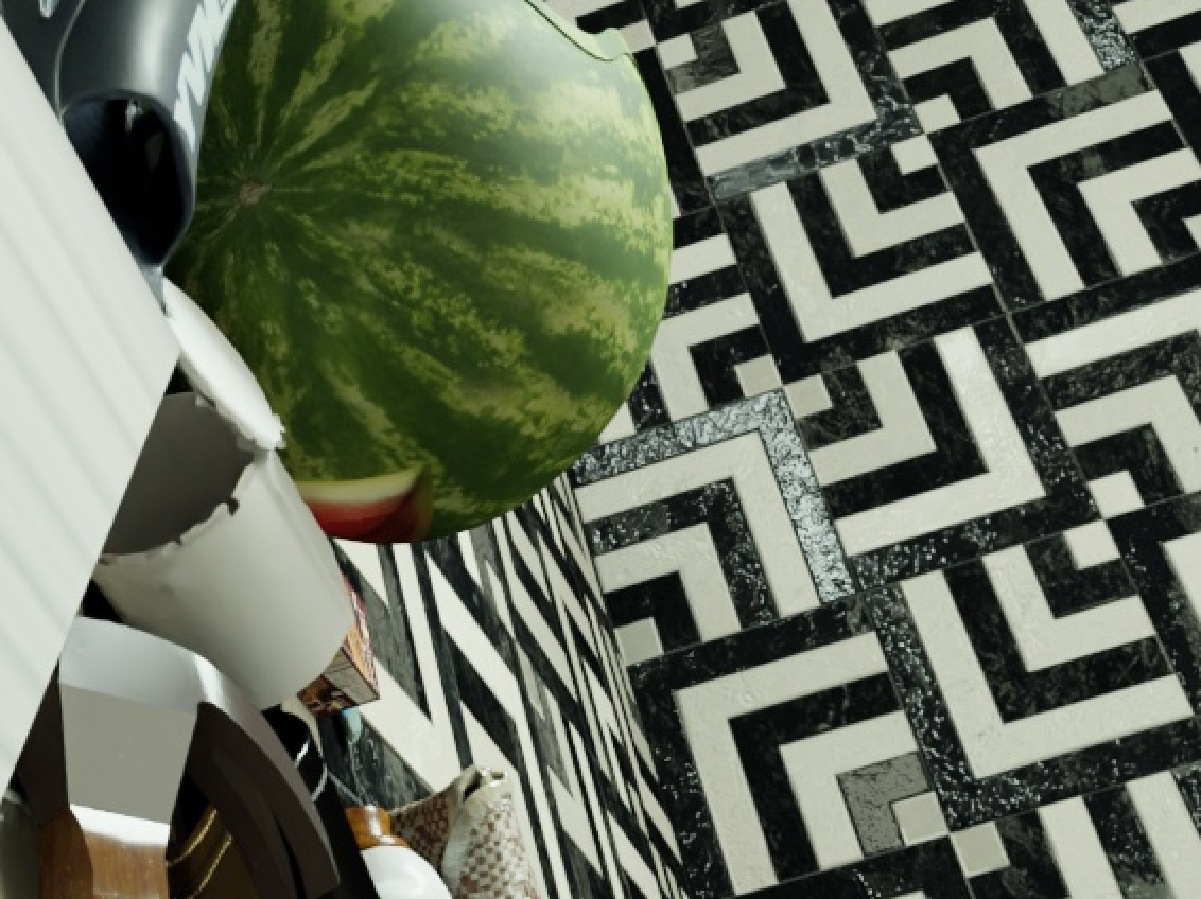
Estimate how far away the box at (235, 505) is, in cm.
65.9
